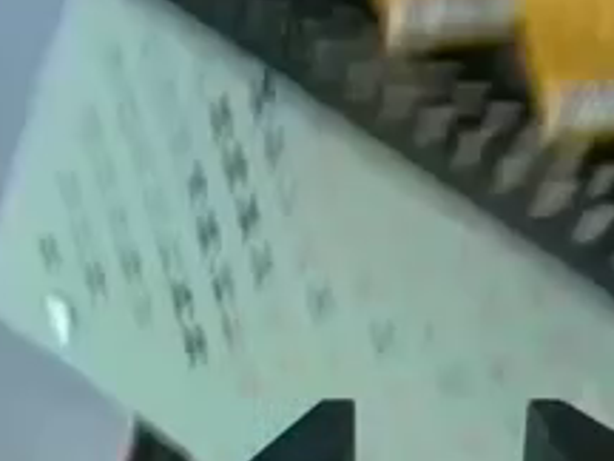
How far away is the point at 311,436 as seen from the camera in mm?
92

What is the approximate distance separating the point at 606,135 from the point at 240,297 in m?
0.086

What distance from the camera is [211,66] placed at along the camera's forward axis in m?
0.209

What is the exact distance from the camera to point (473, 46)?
0.576 feet

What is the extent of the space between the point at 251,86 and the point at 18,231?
2.99 inches

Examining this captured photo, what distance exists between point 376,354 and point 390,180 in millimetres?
36

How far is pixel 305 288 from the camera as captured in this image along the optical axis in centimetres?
19.8

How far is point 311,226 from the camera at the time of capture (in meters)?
0.197

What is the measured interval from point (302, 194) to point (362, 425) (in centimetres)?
5.0

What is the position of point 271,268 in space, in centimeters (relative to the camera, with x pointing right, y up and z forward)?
(-0.7, -0.9, 20.2)

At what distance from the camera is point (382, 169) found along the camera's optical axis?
0.188m

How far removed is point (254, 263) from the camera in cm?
20.4

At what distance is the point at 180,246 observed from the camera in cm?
21.3

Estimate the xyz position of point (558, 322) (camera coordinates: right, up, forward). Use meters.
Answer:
(0.047, -0.017, 0.170)

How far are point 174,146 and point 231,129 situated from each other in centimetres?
1.6

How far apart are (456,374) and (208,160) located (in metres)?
0.073

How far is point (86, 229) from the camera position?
22.6cm

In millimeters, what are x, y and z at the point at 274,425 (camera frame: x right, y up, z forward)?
(-7, -43, 202)
